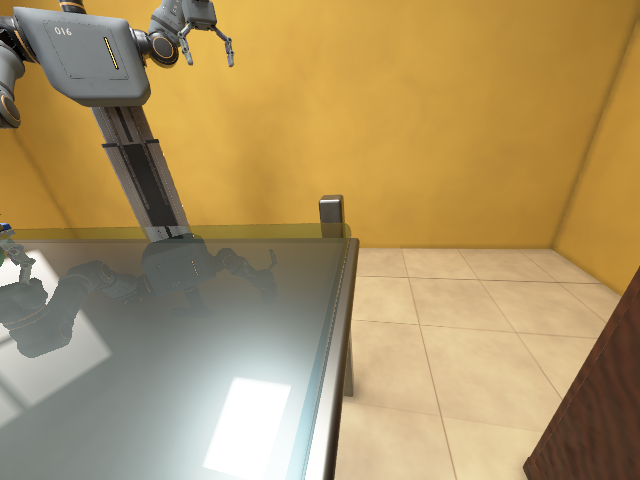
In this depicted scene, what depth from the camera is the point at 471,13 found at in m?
1.177

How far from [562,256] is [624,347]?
158.5cm

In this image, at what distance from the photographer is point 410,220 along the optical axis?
1.706 metres

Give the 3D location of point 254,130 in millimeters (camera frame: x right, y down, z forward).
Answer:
(-474, -792, 1650)

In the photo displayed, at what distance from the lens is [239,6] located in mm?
1357

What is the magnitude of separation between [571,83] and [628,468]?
5.562ft

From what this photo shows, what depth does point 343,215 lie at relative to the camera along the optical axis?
56.6cm

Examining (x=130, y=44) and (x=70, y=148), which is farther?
(x=70, y=148)

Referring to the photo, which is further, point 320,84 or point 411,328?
point 320,84

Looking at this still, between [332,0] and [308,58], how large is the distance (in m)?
0.289

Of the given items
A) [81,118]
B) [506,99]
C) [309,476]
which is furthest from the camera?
[81,118]

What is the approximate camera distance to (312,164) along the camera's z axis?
1.672 metres

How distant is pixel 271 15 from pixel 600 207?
2158 mm

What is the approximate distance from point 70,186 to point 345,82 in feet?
9.060

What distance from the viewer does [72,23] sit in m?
0.698

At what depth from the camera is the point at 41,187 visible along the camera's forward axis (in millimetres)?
2249

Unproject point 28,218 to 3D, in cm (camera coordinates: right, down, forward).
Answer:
(-276.4, -20.4, 216.4)

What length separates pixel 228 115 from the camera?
5.384ft

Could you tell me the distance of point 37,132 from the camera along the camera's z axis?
2.035m

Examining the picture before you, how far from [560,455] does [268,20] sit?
2.142m

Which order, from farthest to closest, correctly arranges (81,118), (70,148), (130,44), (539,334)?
1. (70,148)
2. (81,118)
3. (539,334)
4. (130,44)

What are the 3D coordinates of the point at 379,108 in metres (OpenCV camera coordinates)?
(0.375, -0.829, 1.438)

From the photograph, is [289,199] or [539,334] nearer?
[539,334]
